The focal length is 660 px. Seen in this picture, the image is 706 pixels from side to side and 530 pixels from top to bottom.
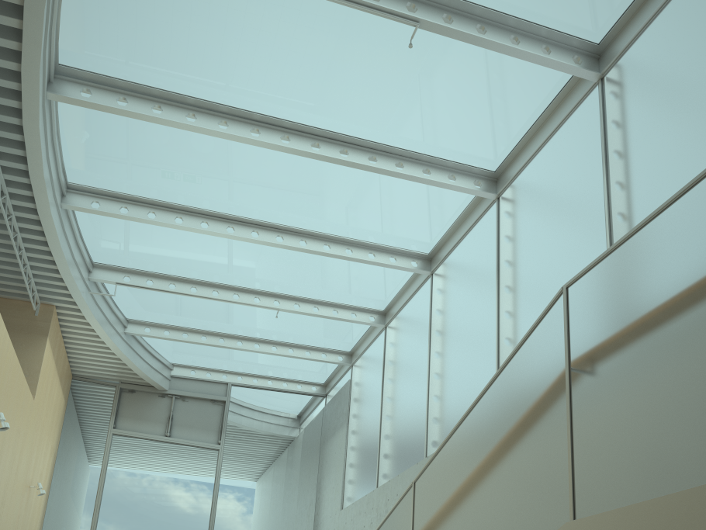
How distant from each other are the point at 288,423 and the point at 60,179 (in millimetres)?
6618

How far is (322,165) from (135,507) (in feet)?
23.3

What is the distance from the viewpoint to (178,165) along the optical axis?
7646mm

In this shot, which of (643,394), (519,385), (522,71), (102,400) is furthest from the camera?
(102,400)

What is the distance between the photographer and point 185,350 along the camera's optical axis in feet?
39.3

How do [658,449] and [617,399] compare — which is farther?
[617,399]

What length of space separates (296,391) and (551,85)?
319 inches

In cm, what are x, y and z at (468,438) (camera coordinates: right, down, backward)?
(60, 86, -330)

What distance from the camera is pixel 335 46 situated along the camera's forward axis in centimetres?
632

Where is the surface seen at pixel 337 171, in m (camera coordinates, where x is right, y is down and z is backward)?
(-0.16, -0.95, -7.70)

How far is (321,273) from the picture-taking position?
9.54 meters

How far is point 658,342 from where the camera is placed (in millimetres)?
2196

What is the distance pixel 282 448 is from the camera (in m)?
12.4

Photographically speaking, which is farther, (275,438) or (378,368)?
(275,438)

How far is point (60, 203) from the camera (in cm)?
781

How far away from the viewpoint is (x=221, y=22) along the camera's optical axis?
6124 millimetres

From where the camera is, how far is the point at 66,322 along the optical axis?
9927 mm

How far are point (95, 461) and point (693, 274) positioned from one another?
11.2 metres

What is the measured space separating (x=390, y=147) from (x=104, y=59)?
273cm

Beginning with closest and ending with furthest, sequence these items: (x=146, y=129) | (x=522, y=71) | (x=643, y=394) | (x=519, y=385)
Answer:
(x=643, y=394), (x=519, y=385), (x=522, y=71), (x=146, y=129)

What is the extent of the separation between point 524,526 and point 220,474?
10.1 meters

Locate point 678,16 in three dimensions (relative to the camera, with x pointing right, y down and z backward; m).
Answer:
(2.35, -1.71, -5.46)

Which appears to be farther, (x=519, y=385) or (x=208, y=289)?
(x=208, y=289)
